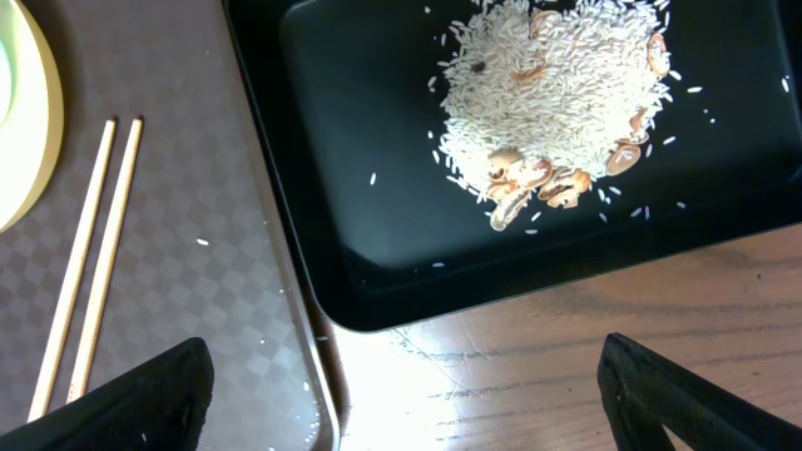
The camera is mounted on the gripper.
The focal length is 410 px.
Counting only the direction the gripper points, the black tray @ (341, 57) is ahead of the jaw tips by 170 mm.
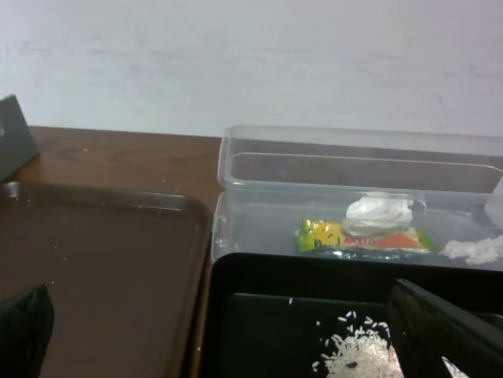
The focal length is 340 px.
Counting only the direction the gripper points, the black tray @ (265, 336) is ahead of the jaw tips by 128 mm.
